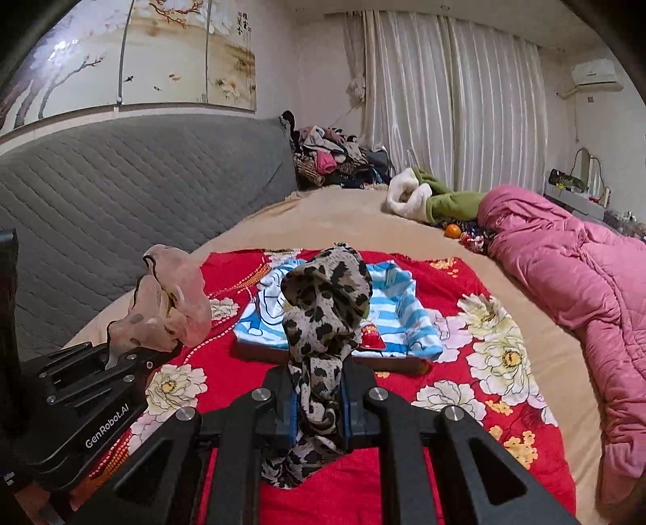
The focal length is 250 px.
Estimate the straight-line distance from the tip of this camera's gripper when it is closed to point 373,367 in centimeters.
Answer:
26.4

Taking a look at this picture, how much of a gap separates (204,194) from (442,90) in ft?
8.21

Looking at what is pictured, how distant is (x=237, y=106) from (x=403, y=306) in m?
1.68

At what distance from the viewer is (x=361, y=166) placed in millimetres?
1866

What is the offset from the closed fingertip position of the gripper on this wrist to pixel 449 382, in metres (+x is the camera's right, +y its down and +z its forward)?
(0.193, 0.113, 0.187)

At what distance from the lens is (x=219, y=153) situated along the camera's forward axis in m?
1.01

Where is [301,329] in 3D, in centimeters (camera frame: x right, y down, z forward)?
(-0.7, 1.8, 9.2)

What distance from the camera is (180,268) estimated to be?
136 millimetres

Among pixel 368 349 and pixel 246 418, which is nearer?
pixel 246 418

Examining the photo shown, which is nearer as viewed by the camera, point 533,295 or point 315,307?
point 315,307

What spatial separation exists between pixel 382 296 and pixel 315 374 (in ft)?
1.52

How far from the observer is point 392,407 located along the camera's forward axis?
68mm

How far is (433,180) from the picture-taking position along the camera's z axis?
1113mm

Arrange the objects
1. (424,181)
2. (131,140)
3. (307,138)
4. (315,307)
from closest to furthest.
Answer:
(315,307)
(131,140)
(424,181)
(307,138)

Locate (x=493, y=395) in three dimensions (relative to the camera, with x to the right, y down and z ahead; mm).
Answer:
(259, 170, 277)

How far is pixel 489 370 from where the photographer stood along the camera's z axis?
0.32 meters

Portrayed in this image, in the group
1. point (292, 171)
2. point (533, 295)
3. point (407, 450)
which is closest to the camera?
point (407, 450)

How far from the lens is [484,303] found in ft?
1.53

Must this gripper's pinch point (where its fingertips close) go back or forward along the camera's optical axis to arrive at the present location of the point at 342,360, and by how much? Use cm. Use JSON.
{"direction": "back", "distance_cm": 3.6}

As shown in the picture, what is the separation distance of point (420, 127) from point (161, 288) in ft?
8.95

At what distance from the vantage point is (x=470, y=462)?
0.134 feet

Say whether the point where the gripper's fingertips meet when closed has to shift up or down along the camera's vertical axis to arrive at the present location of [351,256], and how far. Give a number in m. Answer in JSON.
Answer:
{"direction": "up", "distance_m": 0.047}

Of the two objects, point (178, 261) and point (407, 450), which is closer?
point (407, 450)

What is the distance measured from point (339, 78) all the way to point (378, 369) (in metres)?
2.91

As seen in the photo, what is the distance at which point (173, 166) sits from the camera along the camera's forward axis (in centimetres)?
75.9

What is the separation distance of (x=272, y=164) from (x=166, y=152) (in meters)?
0.83

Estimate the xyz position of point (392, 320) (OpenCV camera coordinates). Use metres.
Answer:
(0.140, 0.074, 0.464)
